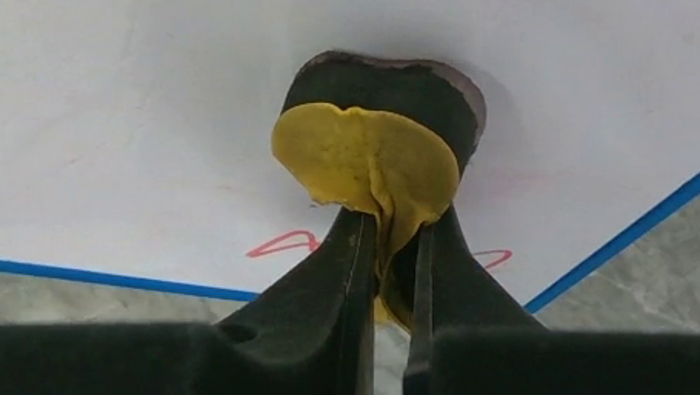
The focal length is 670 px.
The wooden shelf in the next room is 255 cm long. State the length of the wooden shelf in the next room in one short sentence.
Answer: The wooden shelf is 255 cm long.
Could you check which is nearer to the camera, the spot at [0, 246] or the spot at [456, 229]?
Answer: The spot at [456, 229] is closer.
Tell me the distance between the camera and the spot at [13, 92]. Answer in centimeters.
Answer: Around 14.4 cm.
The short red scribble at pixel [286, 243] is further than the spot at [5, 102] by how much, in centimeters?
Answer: About 4.6 cm.
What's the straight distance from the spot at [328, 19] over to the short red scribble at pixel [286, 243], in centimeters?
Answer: Just about 8.5 cm.
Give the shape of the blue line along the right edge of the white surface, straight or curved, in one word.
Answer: Straight
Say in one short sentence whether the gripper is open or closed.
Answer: The gripper is mostly closed, with yellow material between its fingers.
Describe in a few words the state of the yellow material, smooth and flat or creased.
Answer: Creased and bunched up
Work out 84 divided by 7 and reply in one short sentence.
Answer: 84 divided by 7 is 12.
